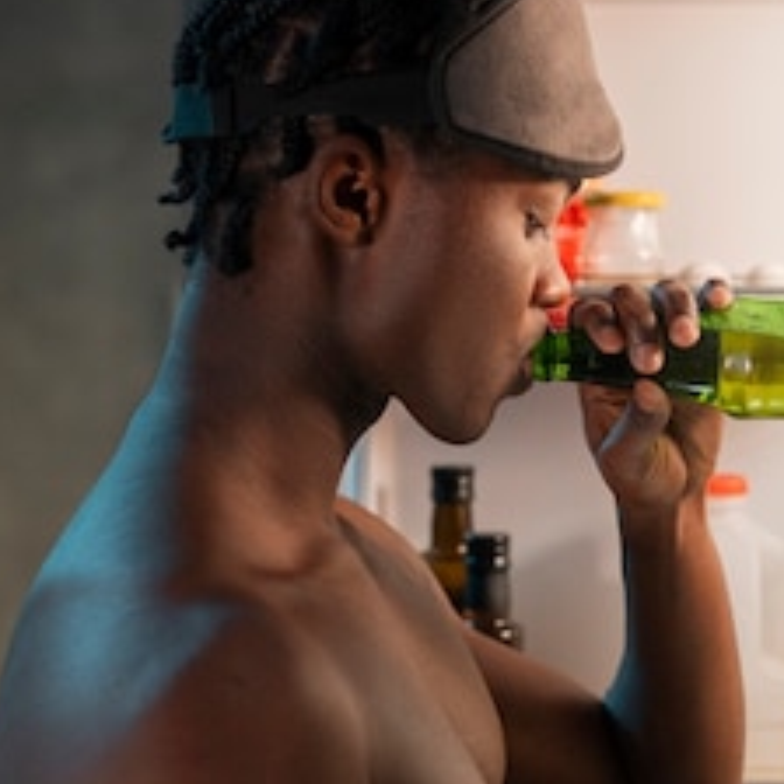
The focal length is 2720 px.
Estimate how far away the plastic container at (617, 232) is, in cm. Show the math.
Edges: (616, 189), (616, 284)
Real size ≈ 6.6 cm
Size in the image = 284 − 189 = 95 px
Depth = focal length × real size / size in the image = 2720 × 6.6 / 95 = 189.0 cm
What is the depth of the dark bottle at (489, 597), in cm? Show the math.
Edges: (483, 532), (495, 640)
Real size ≈ 7.6 cm
Size in the image = √((495 − 483)² + (640 − 532)²) = 109 px
Depth = focal length × real size / size in the image = 2720 × 7.6 / 109 = 189.7 cm
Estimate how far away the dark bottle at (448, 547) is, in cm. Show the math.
Edges: (461, 464), (457, 612)
Real size ≈ 10.6 cm
Size in the image = √((461 − 457)² + (612 − 464)²) = 148 px
Depth = focal length × real size / size in the image = 2720 × 10.6 / 148 = 194.8 cm
